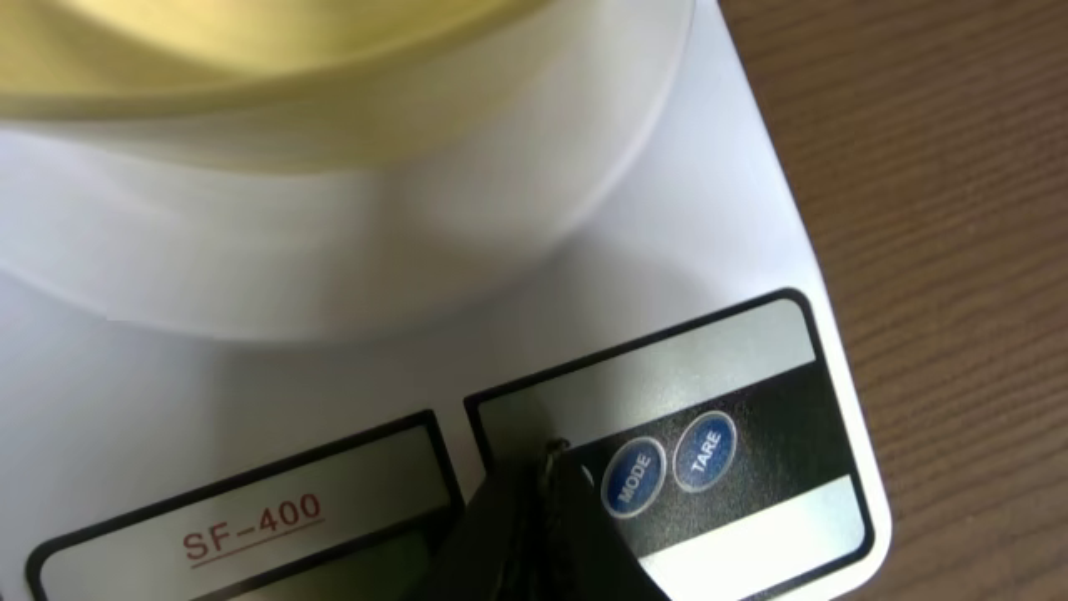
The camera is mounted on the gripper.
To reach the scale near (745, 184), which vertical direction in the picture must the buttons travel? Up
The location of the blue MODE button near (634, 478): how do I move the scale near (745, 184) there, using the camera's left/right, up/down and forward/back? Left: 2.2cm, down: 5.5cm, back: 0.6cm
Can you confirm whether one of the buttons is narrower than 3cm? Yes
